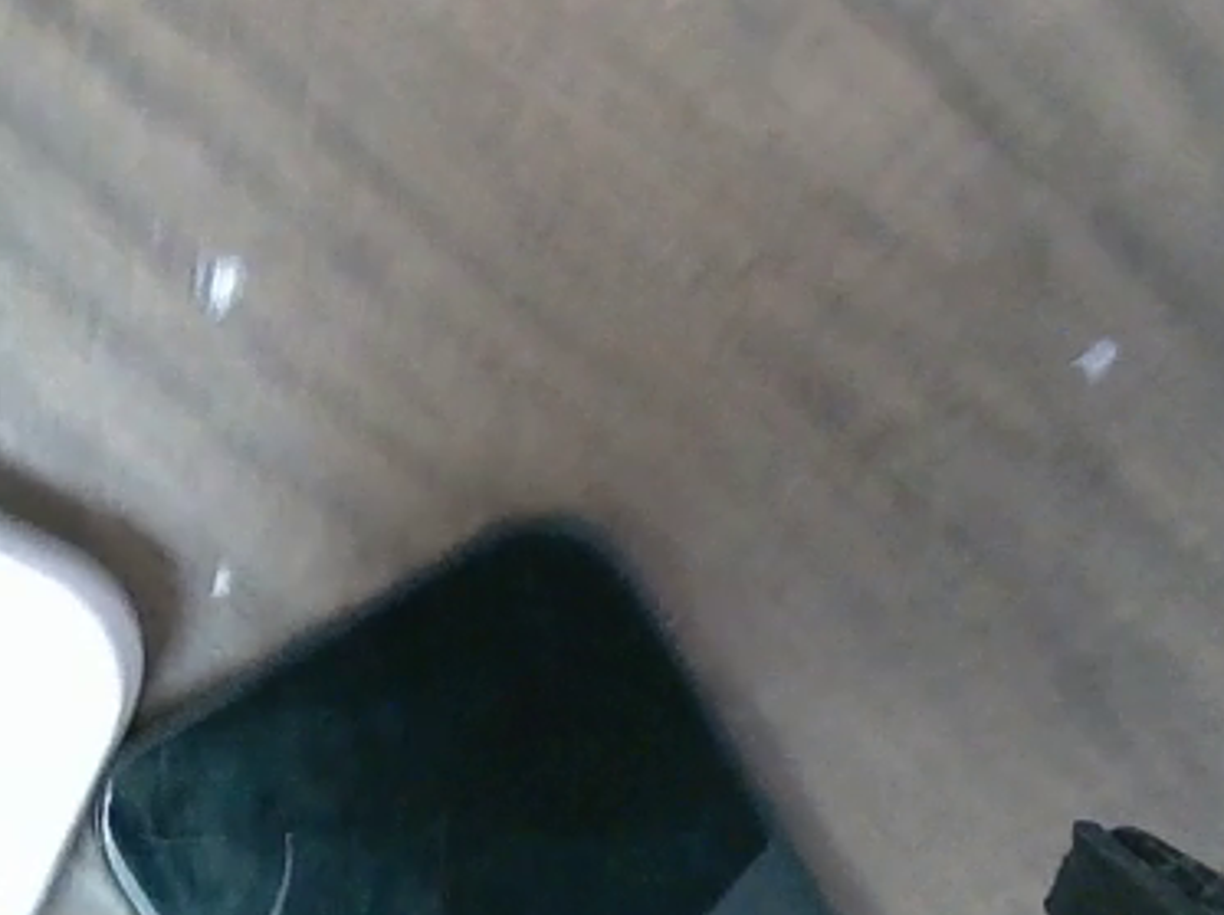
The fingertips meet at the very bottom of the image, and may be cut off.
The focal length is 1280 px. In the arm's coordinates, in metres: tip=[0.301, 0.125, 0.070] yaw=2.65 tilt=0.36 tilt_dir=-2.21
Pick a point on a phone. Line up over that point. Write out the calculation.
Phone: at (467, 883)
Spot straight below the gripper: (479, 698)
Error right in the picture ≈ -0.002 m
Error up in the picture ≈ -0.022 m
Picture right, in the arm's axes = (cos(yaw), sin(yaw)) = (cos(2.65), sin(2.65)) = (-0.882, 0.472)
Picture up, in the arm's axes = (-sin(yaw), cos(yaw)) = (-0.472, -0.882)
Move = error right × picture right + error up × picture up = -0.002 × (-0.882, 0.472) + (-0.022) × (-0.472, -0.882) = (0.012, 0.018) m
Target = tip + move = (0.301, 0.125) + (0.012, 0.018) = (0.313, 0.143) m
Distance to move = √(0.012² + 0.018²) = 0.022 m
Lined up to begin with (within 0.02 m)? 0.022 ≥ 0.02, so no
